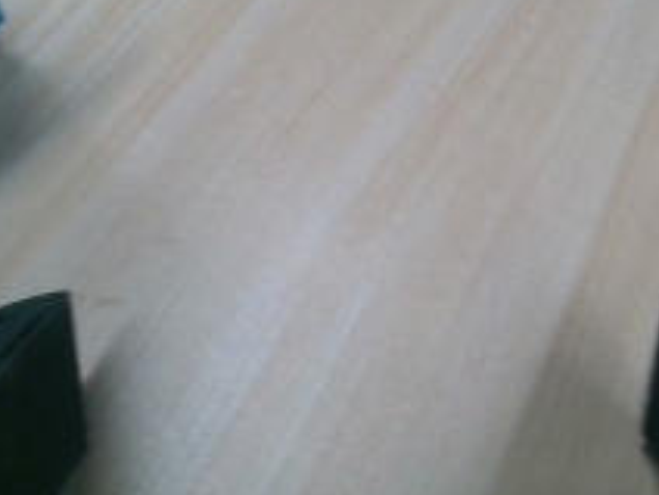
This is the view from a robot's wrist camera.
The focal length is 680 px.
Any idea how far pixel [79, 104] is from pixel [458, 160] in centimetres?
=> About 7.4 centimeters
Need to know the nearer one: pixel [79, 104] or pixel [505, 337].
=> Pixel [505, 337]
What distance separates pixel [458, 160] from the camera in centimetres?
=> About 12.9 centimeters
